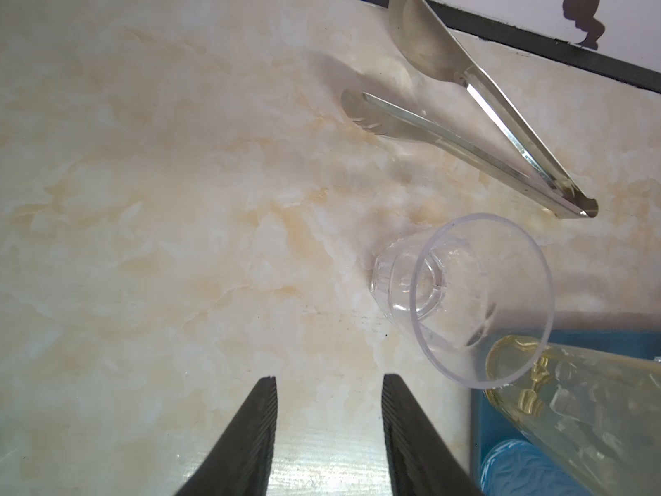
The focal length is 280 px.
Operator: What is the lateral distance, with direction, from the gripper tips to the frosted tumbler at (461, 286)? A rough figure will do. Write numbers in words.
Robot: Right twelve centimetres
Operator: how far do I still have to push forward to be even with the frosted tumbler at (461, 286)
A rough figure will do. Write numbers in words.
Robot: Thirteen centimetres
